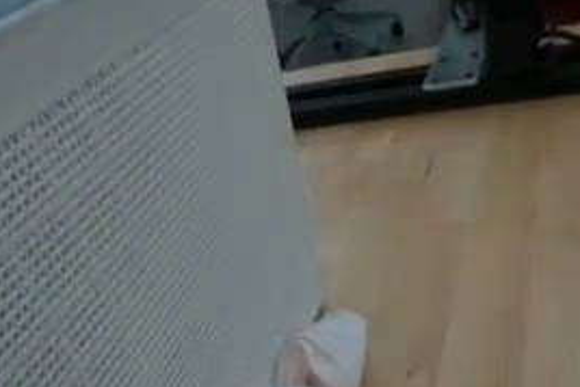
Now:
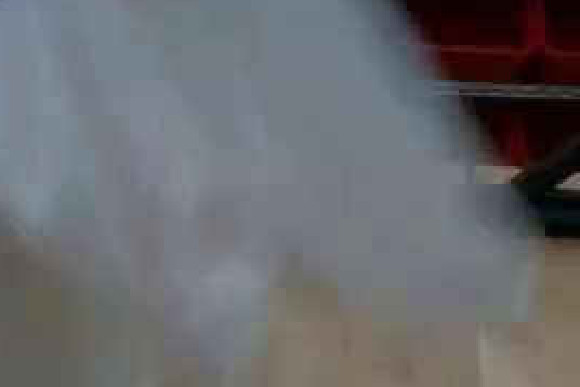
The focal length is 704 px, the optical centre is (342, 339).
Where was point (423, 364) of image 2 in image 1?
out of view
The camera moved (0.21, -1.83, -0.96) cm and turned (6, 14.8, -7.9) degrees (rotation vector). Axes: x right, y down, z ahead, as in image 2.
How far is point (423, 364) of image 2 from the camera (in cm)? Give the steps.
Match in image 1: out of view, so can't triangulate
Depth by eye ≈ 47.1 cm
